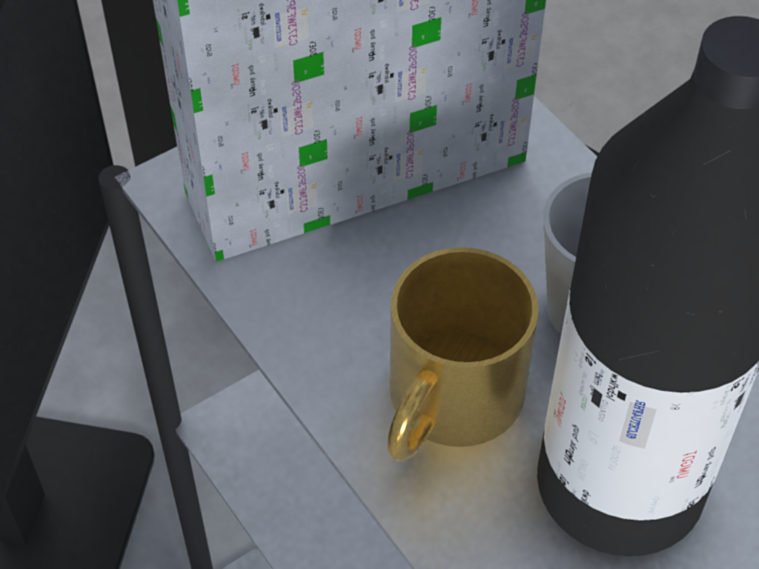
Input: which is deeper the bottle at (660, 311) or the mug at (462, 327)
Output: The mug.
Input: If you measured straight from the spot at (517, 8) to the mug at (462, 327) with a ruler, what would you get? Answer in mm.
Output: About 175 millimetres.
Input: Please determine whether the spot at (387, 288) is closer to the camera than the spot at (622, 38). True or false?
Output: True.
Input: Range to the spot at (448, 233)? Answer in mm.
Output: About 846 millimetres.
Input: Does the spot at (41, 484) appear deeper in the image than the spot at (517, 8)? True or false?
Output: True.
Input: What's the z-distance of the spot at (323, 464) from the camera? Answer in mm.
Output: About 1078 millimetres.
